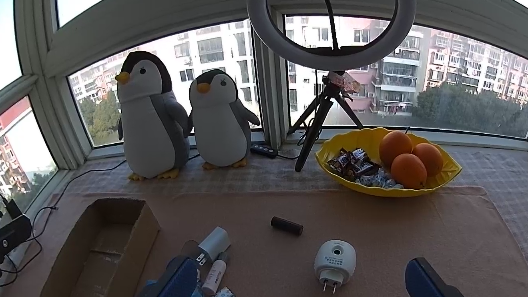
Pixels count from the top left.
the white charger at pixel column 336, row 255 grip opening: 5.2 centimeters
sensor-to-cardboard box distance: 32.2 centimeters
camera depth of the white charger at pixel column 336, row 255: 30.2 centimeters
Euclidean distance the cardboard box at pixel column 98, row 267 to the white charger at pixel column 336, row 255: 42.2 centimeters
